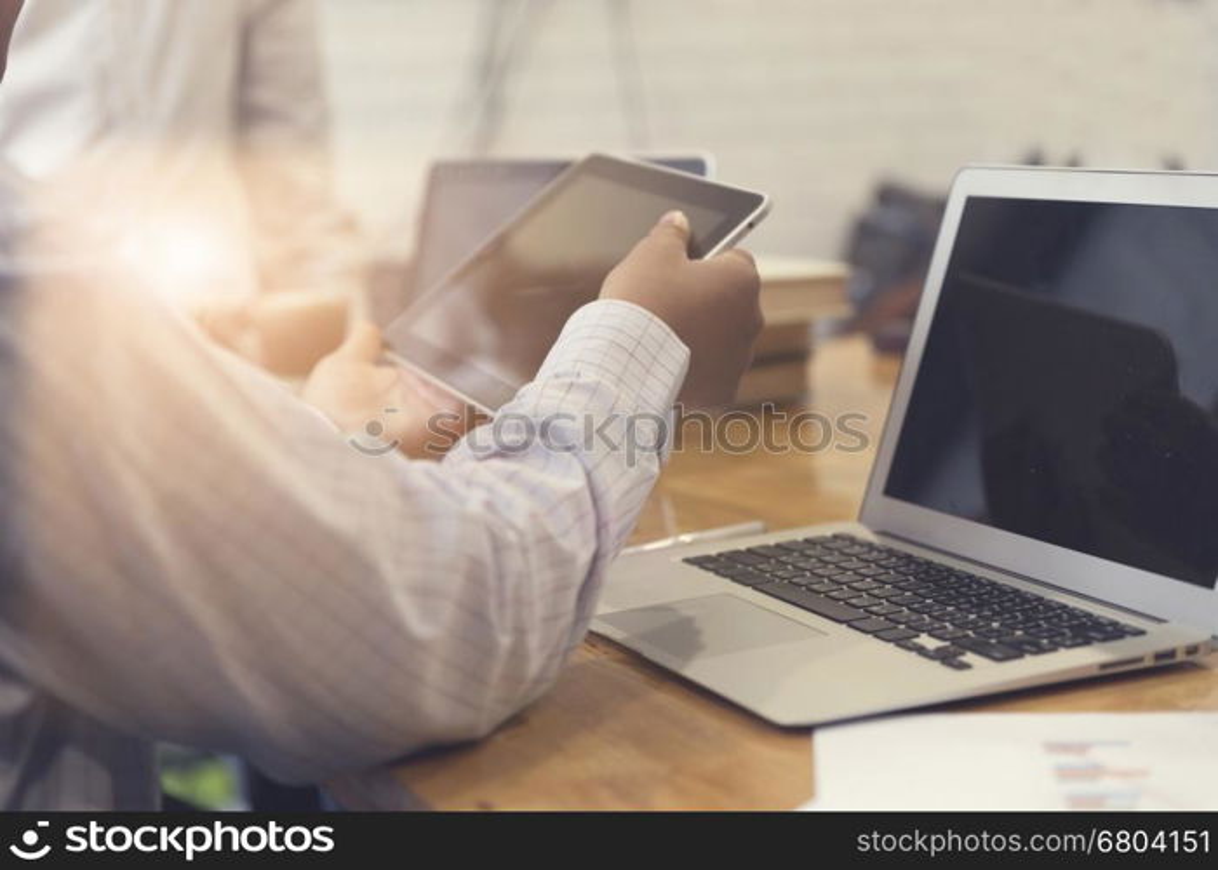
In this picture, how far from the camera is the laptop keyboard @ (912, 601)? Seen from the camera, the laptop keyboard @ (912, 601) lies at a depth of 44.4 inches.
